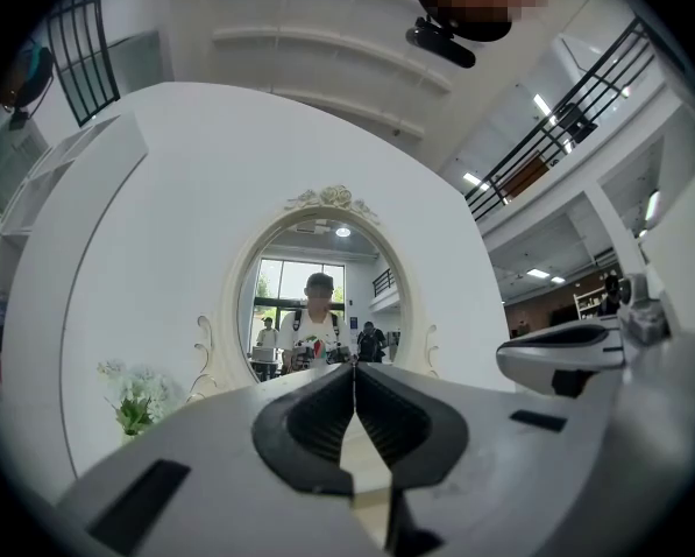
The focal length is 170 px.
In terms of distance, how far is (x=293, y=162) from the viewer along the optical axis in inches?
23.18

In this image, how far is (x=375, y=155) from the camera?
2.668 ft

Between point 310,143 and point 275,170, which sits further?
point 310,143

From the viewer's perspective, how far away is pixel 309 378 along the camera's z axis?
0.085 meters

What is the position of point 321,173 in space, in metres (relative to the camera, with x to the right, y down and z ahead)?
(-0.100, -0.405, 0.610)

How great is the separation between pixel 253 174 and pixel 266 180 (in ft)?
0.189

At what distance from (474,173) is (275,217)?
235.96 inches

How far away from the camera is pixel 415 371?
41.5cm

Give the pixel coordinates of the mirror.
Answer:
(316,289)

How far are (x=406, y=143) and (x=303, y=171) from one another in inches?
200.45

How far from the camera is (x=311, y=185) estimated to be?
56.1 centimetres

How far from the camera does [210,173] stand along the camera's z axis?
1.555 feet

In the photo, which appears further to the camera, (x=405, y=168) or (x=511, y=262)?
(x=511, y=262)

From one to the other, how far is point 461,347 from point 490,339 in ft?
0.781

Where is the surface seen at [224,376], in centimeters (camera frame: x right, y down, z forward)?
(-26.3, 21.0, 30.3)

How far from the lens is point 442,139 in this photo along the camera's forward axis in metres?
3.287

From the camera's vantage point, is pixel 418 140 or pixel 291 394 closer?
pixel 291 394

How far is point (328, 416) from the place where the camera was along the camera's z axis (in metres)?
0.076
